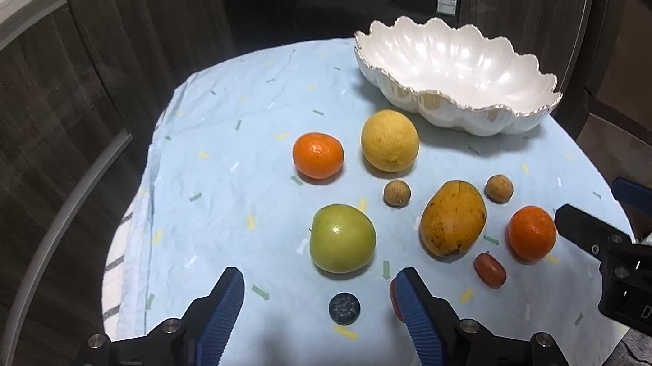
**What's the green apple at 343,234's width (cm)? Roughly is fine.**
about 4 centimeters

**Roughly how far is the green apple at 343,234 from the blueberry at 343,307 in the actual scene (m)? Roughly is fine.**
about 0.05 meters

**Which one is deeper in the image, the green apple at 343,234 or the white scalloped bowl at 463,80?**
the white scalloped bowl

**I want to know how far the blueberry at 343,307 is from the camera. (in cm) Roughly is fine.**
about 17 centimeters

